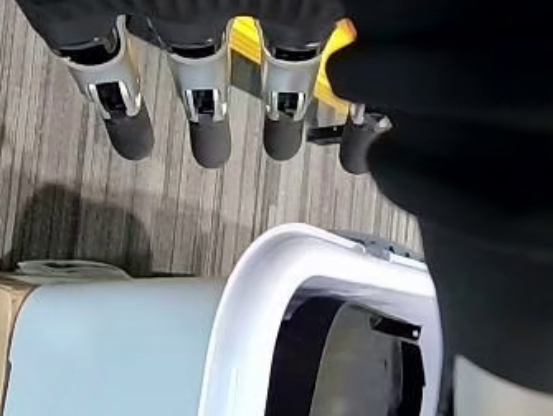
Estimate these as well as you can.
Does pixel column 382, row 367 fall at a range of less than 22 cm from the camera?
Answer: No.
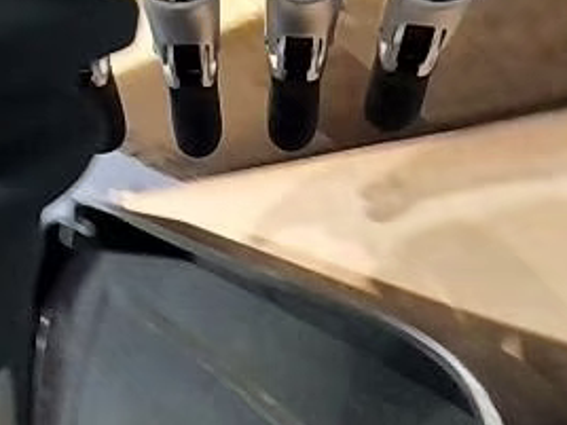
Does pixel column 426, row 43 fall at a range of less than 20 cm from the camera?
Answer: Yes.
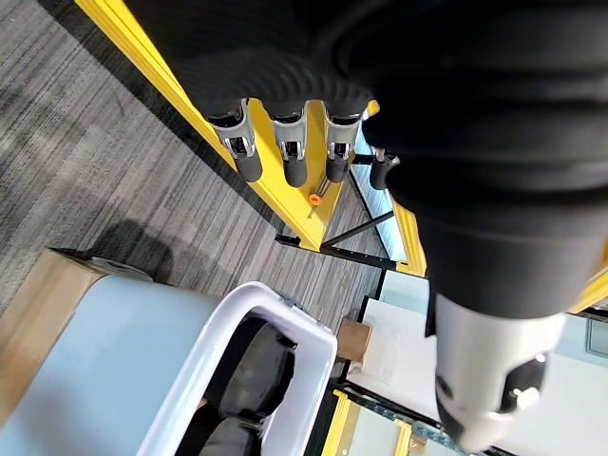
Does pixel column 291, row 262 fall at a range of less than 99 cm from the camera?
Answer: No.
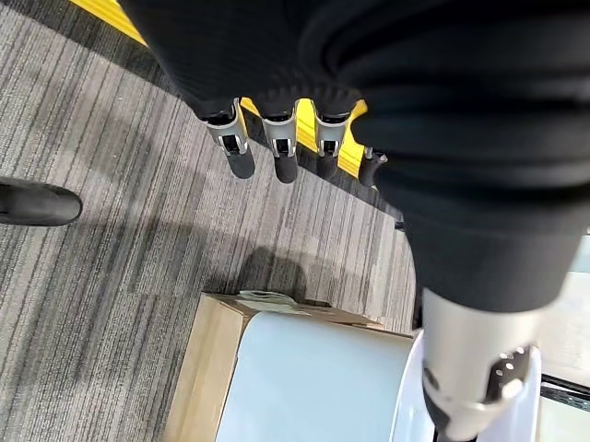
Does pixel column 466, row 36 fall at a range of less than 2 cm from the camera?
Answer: No.
